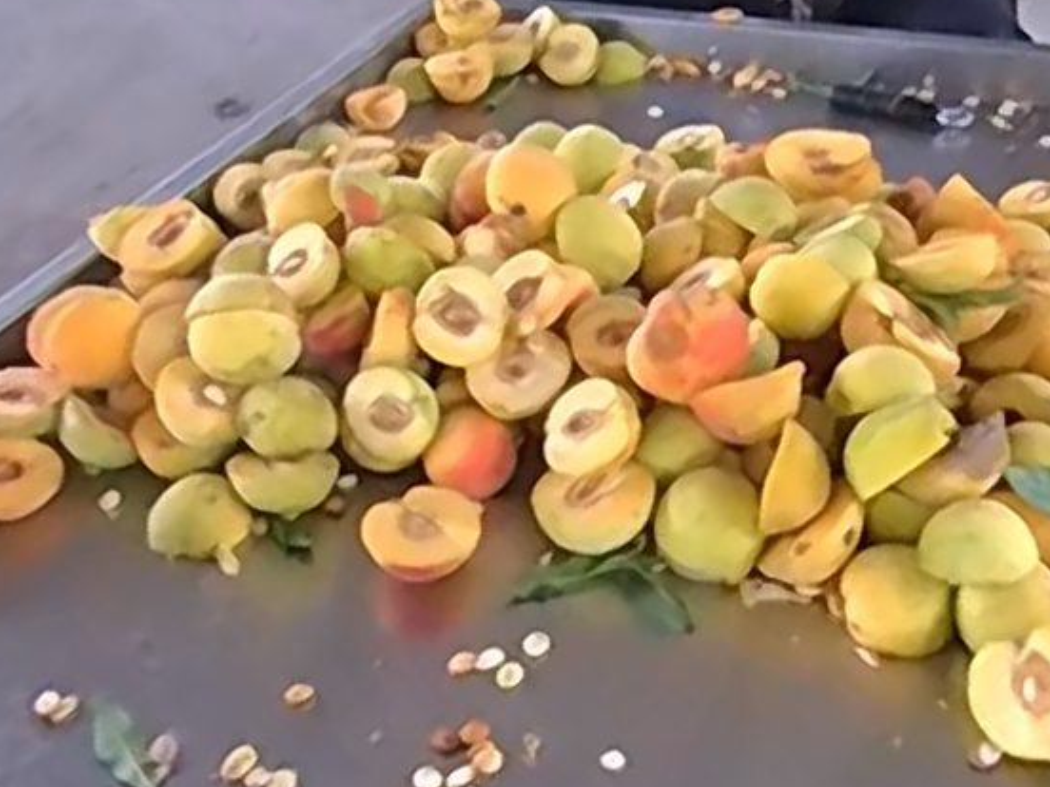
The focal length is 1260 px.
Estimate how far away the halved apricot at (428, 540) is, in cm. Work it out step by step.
Edge pixels: (359, 532), (482, 532)
Physical size ~ 7.2 cm
Size in pixels = 482 - 359 = 123 px
Depth = focal length * physical size / size in pixels = 1260 * 7.2 / 123 = 73.8 cm
